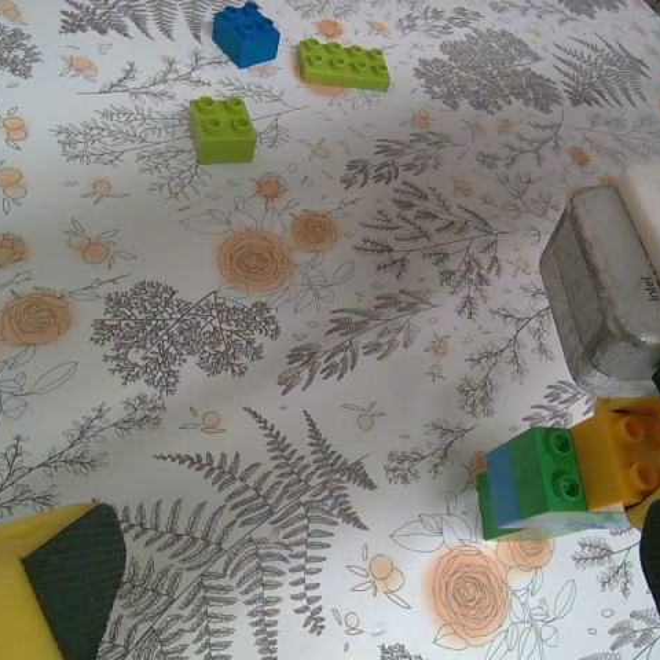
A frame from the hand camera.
If your gaze crosses the photo side to side and lands on the lime-green square brick seen at (224, 128) later than the long lime-green brick seen at (344, 62), which edge is it heading toward, right or left?
a: left
b: right
Answer: a
If someone meant to list the lime-green square brick seen at (224, 128) and the long lime-green brick seen at (344, 62) from left to right but mistakenly went right to left, which would they name first, the lime-green square brick seen at (224, 128) or the long lime-green brick seen at (344, 62)?
a: the long lime-green brick
b: the lime-green square brick
Answer: a
